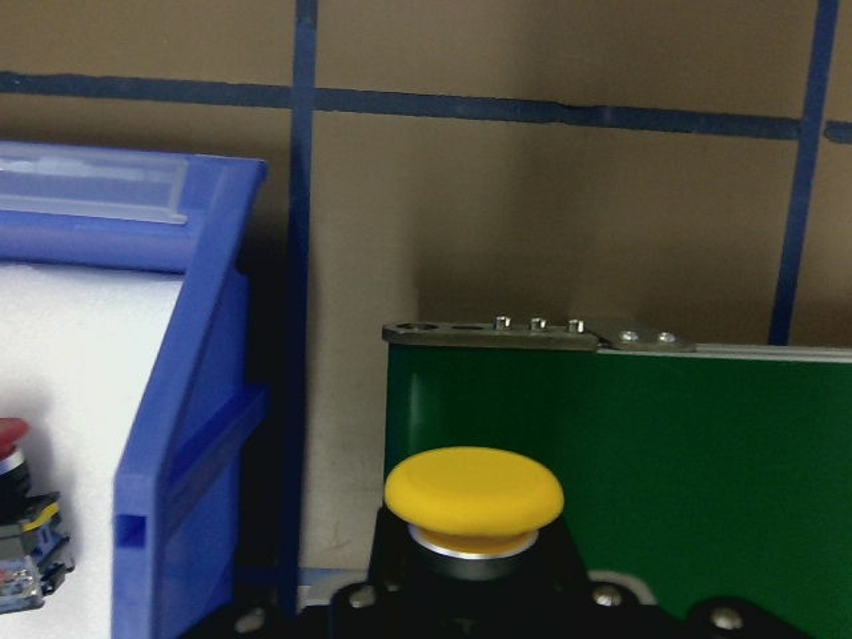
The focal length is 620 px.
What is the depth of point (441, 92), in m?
0.29
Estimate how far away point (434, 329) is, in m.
0.24
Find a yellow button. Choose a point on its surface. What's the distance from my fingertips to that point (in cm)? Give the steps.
Where the fingertips would meet: pixel (477, 543), depth: about 16.0 cm
Yellow button: pixel (457, 491), depth: about 13.9 cm
Ahead = object depth - fingertip depth = 13.9 - 16.0 = -2.1 cm
Right of the fingertips: about -0.6 cm
Down from the fingertips: about -1.9 cm
Straight-line distance = sqrt(ahead^2 + right^2 + down^2) = sqrt((-2.1)^2 + (-0.6)^2 + (-1.9)^2) = 2.9 cm
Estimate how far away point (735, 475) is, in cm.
24.6
